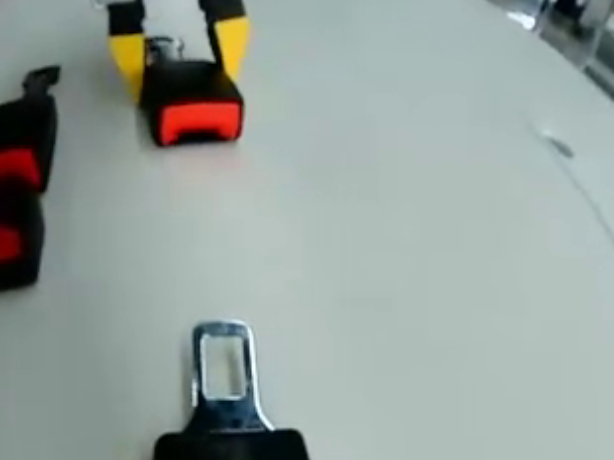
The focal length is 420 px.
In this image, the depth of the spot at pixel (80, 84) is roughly 26.0 cm.
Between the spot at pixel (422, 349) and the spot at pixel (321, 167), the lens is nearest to the spot at pixel (422, 349).
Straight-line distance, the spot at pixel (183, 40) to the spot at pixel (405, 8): 42.5 cm.
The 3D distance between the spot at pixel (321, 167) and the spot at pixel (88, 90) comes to 17.0 cm.
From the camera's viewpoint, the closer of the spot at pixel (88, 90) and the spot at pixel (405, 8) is the spot at pixel (88, 90).
